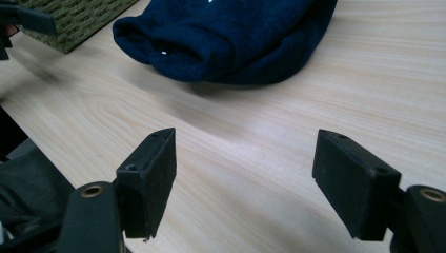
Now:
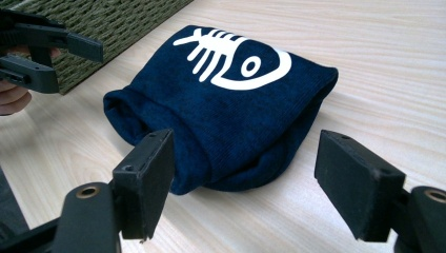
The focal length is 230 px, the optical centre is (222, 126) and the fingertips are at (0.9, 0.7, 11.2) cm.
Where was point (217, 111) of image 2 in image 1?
[233, 6]
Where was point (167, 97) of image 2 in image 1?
[178, 20]
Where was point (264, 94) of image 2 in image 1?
out of view
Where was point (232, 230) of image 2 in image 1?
[259, 119]
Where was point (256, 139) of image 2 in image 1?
[276, 20]
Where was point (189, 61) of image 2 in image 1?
out of view
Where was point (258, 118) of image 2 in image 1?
[276, 5]
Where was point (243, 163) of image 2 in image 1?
[266, 45]
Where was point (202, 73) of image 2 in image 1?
out of view
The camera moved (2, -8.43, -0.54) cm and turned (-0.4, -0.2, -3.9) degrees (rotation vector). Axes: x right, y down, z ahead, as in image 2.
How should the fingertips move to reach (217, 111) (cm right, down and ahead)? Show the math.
In image 1: (233, 6)
Lens distortion: small
With the camera's turn undone = (233, 6) rotated by (0.4, 0.2, 3.9) degrees = (242, 5)
Disparity in y = 5 - 111 = -106 px
Pixels from centre = 5 - 126 = -121 px
Depth = (focal length · move down - pixels from centre · move ahead) / disparity = (230 · (-8.43) - (-121) · (-0.54)) / (-106) = (-1938.9 - 65.34) / (-106) = -2004.24 / (-106) = 18.9 cm
Right of the camera = (x - centre x) · depth / focal length = (217 - 222) · 18.9 / 230 = -0.4 cm
Down from the camera = (y - centre y) · depth / focal length = (111 - 126) · 18.9 / 230 = -1.2 cm
From the fingertips = (right, down, depth) - fingertips = (-0.4, -1.2, 18.9) - (0.9, 0.7, 11.2) = (-1.3, -1.9, 7.7) cm
If I closed now, would that point be between the fingertips? no
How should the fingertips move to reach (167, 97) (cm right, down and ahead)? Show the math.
In image 1: (178, 20)
Lens distortion: small
With the camera's turn undone = (178, 20) rotated by (0.4, 0.2, 3.9) degrees = (186, 15)
Disparity in y = 15 - 97 = -82 px
Pixels from centre = 15 - 126 = -111 px
Depth = (focal length · move down - pixels from centre · move ahead) / disparity = (230 · (-8.43) - (-111) · (-0.54)) / (-82) = (-1938.9 - 59.94) / (-82) = -1998.84 / (-82) = 24.4 cm
Right of the camera = (x - centre x) · depth / focal length = (167 - 222) · 24.4 / 230 = -5.8 cm
Down from the camera = (y - centre y) · depth / focal length = (97 - 126) · 24.4 / 230 = -3.1 cm
From the fingertips = (right, down, depth) - fingertips = (-5.8, -3.1, 24.4) - (0.9, 0.7, 11.2) = (-6.7, -3.8, 13.2) cm
If I closed now, would that point be between the fingertips? no
